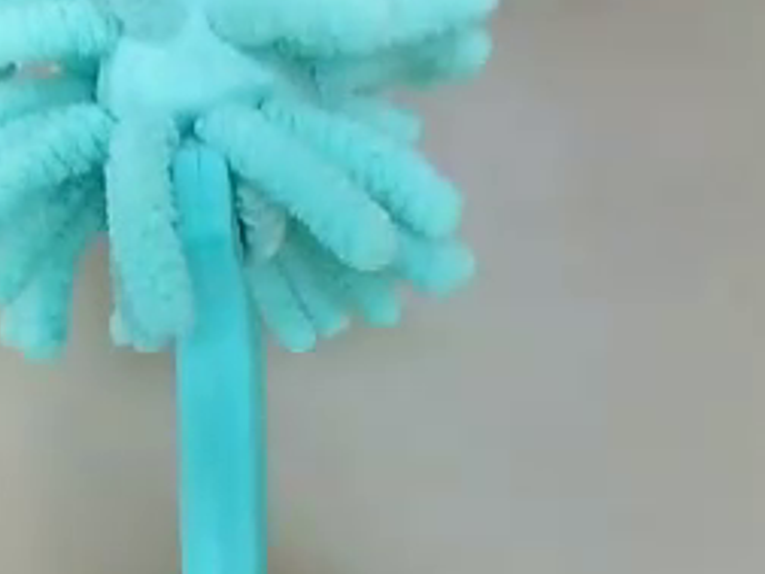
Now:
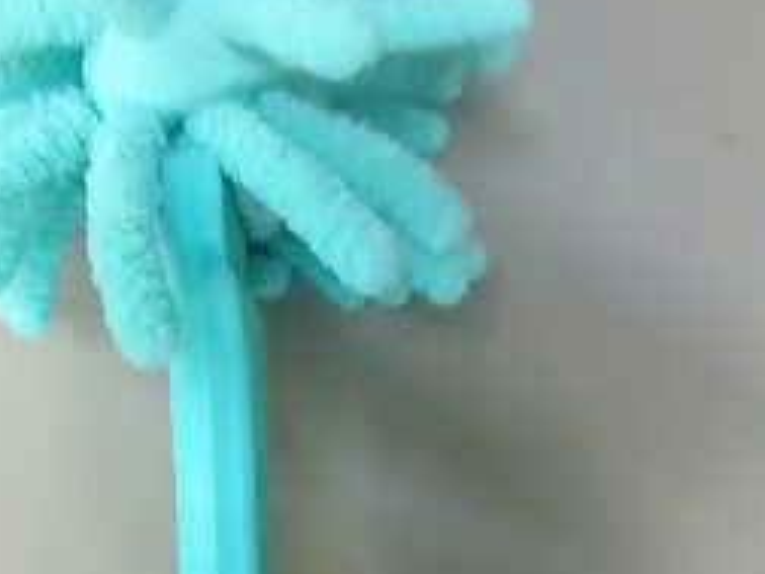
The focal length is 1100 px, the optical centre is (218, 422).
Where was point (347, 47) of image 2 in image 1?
moved
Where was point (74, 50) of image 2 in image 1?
moved
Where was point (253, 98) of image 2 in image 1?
moved
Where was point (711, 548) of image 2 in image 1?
out of view
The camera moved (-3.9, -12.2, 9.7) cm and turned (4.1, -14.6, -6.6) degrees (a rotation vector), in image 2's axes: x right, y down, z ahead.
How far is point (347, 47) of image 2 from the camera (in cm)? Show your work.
In image 1: it moved, so can't triangulate
Depth ≈ 10.6 cm
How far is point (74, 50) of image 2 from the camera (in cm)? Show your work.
In image 1: it moved, so can't triangulate
Depth ≈ 12.0 cm
